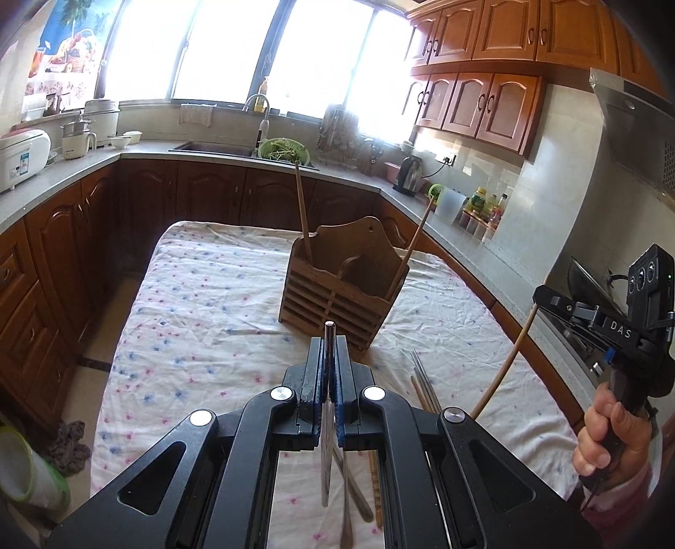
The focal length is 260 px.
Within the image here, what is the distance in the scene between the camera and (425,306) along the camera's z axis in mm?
542

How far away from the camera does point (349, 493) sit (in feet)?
0.651

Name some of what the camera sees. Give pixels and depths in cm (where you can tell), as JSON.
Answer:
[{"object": "floral cloth", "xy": [202, 304], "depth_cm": 37.0}, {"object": "metal utensil", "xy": [328, 338]}]

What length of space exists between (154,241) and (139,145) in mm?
601

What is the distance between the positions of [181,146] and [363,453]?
1565 mm

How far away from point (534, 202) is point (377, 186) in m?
0.851

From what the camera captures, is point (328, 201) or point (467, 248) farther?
point (328, 201)

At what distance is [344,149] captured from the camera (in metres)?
1.536

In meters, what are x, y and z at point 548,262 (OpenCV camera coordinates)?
(0.838, -0.053, 0.705)

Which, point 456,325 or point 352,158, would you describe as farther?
point 352,158

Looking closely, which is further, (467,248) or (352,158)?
(352,158)

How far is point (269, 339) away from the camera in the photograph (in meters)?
0.353

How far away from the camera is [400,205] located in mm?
1163

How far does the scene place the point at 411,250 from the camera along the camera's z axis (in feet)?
1.101

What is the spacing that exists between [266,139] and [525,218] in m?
1.525

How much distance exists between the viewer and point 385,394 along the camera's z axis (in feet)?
0.259

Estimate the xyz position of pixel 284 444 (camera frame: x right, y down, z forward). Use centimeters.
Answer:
(-1.2, 5.0, 6.6)

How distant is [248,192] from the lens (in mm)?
1210
